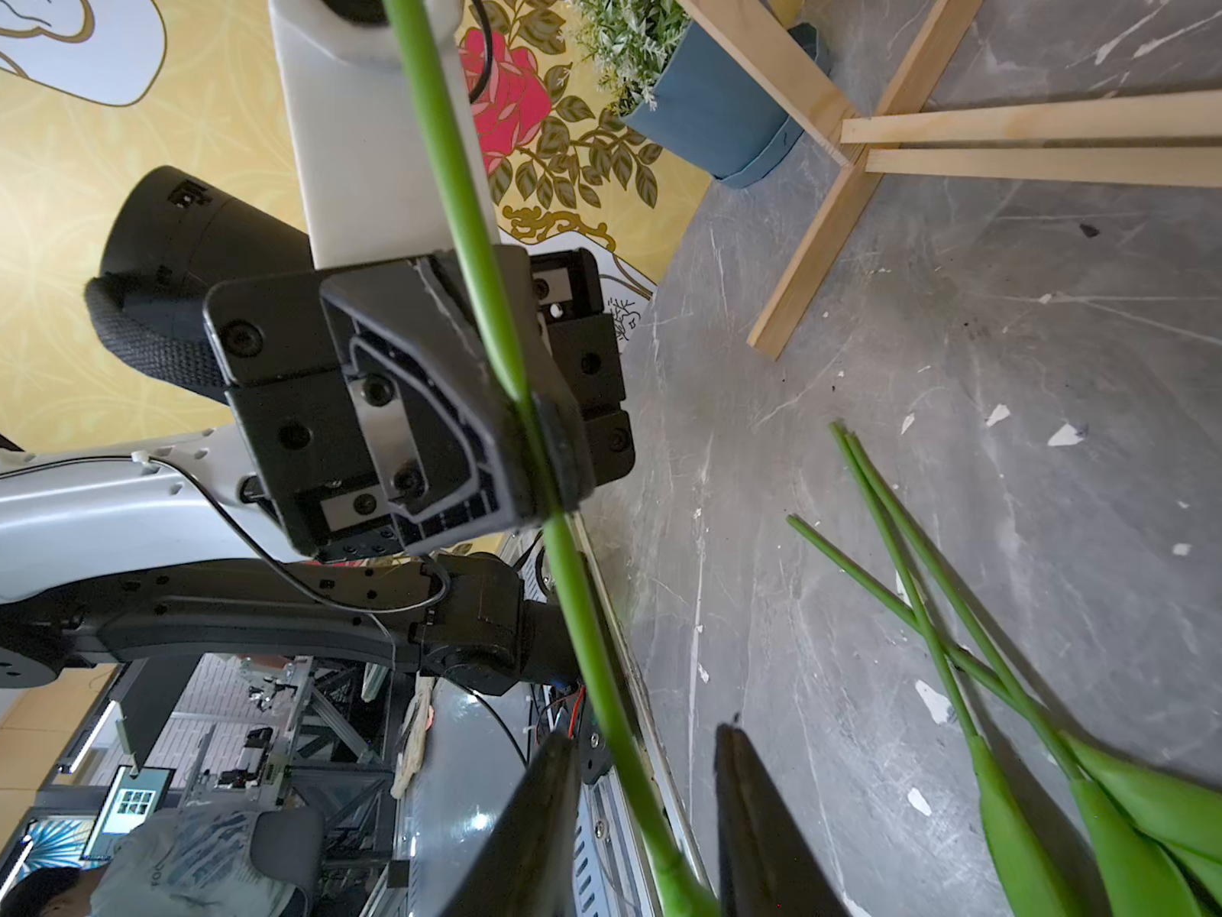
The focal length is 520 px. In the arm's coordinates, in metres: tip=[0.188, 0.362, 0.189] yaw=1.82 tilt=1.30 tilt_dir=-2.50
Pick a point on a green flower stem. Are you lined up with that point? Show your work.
Green flower stem: pixel (1032, 711)
Spot straight below the gripper: (1061, 814)
Offset right in the image ≈ 0.007 m (measured in the arm's xy plane; from this camera angle, the point appears left of the landing spot)
Offset up in the image ≈ 0.029 m
Image right, in the arm's axes = (cos(yaw), sin(yaw)) = (cos(1.82), sin(1.82)) = (-0.247, 0.969)
Image up, in the arm's axes = (-sin(yaw), cos(yaw)) = (-0.969, -0.247)
Move = offset right × image right + offset up × image up = 0.007 × (-0.247, 0.969) + 0.029 × (-0.969, -0.247) = (-0.030, 0.000) m
Target = tip + move = (0.188, 0.362) + (-0.030, 0.000) = (0.158, 0.362) m
Distance to move = √((-0.030)² + 0.000²) = 0.030 m
Lined up (within 0.02 m)? 0.030 ≥ 0.02, so no
